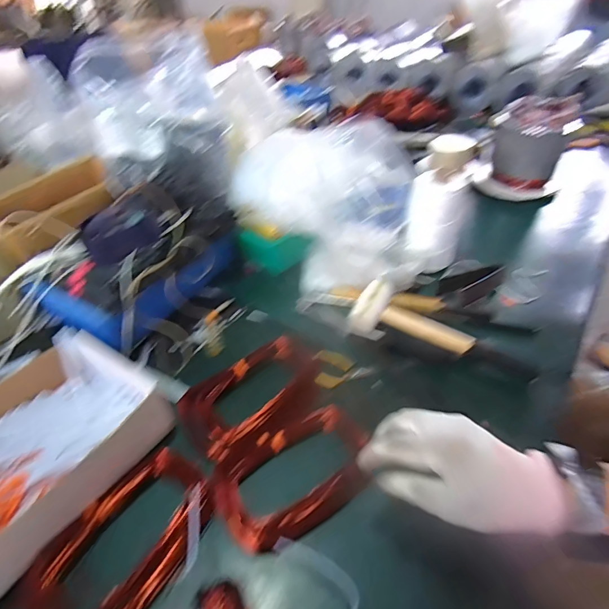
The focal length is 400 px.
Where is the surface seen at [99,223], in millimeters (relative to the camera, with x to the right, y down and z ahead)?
(-299, -118, 577)

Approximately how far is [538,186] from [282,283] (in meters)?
0.667

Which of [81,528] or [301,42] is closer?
[81,528]

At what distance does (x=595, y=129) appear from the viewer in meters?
1.177

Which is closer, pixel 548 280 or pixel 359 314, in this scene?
pixel 359 314

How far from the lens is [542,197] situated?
96.6cm

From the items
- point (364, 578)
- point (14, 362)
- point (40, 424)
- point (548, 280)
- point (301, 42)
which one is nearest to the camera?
point (364, 578)

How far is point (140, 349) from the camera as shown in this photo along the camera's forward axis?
0.604 meters

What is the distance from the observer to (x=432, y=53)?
170.8cm

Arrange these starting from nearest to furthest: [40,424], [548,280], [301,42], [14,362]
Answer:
[40,424], [14,362], [548,280], [301,42]

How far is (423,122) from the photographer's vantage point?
4.234 ft

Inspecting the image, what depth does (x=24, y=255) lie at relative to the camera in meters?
0.643

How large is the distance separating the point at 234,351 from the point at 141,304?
152 millimetres

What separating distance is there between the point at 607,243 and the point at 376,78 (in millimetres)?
1197

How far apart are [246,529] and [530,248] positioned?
2.956ft

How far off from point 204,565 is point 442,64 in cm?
171.3

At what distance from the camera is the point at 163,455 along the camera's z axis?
0.458 m

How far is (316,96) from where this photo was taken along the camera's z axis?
57.65 inches

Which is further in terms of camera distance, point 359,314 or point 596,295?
point 596,295

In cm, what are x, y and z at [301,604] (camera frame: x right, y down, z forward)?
(-0.3, 27.6, 36.4)

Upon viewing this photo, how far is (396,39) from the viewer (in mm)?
1841

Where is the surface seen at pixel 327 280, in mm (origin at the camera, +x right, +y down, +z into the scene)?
(39, -41, 678)

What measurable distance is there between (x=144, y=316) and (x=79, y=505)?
24.3cm
